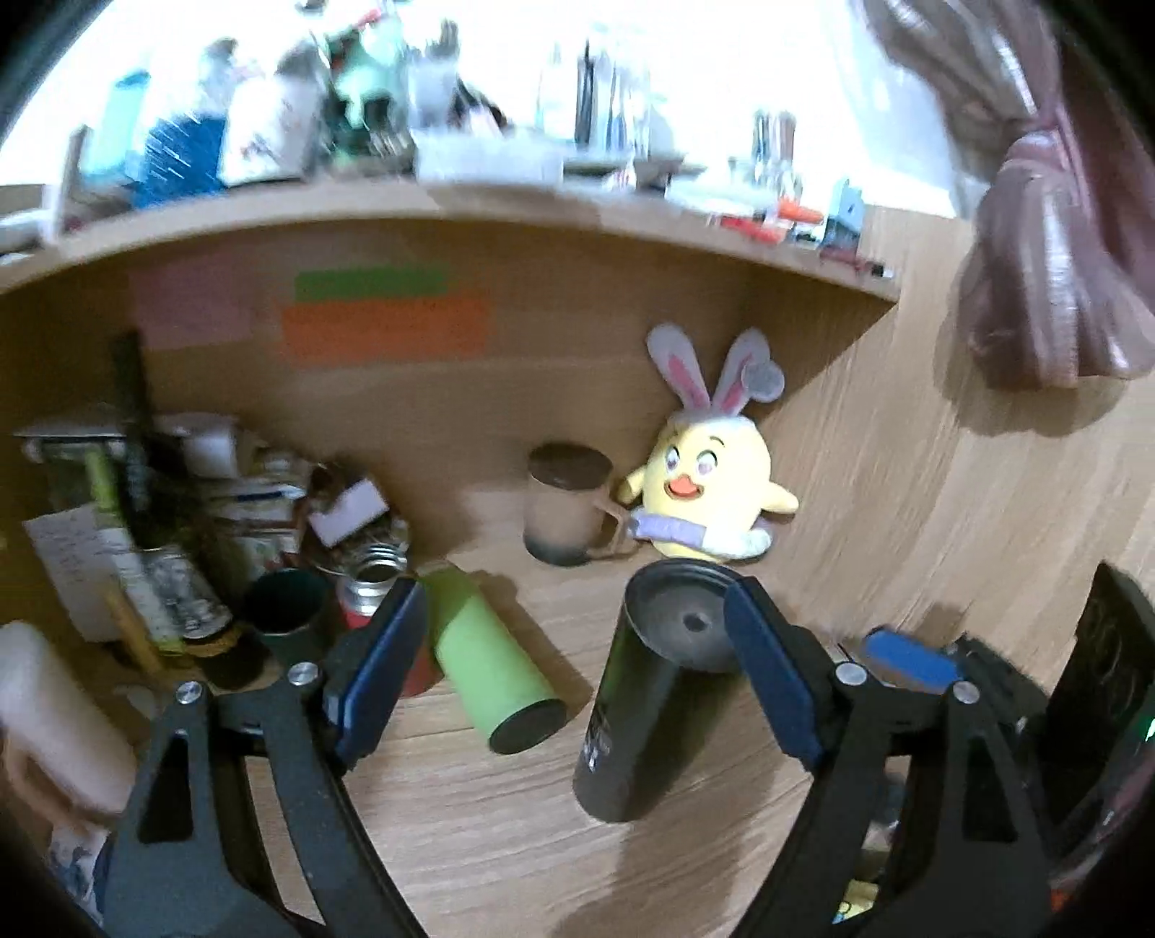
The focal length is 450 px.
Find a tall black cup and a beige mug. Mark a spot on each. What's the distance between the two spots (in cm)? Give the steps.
Tall black cup: at (668, 679), depth: about 14.7 cm
Beige mug: at (567, 496), depth: about 44.0 cm
Gap in the image plane: about 6.5 cm
Depth gap = 44.0 - 14.7 = 29.3 cm
Distance = sqrt(gap in the image plane^2 + depth gap^2) = sqrt(6.5^2 + 29.3^2) = 30.0 cm
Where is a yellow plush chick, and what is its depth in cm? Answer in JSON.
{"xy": [704, 486], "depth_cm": 45.5}
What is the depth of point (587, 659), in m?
0.379
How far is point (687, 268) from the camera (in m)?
0.461
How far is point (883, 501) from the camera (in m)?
0.363
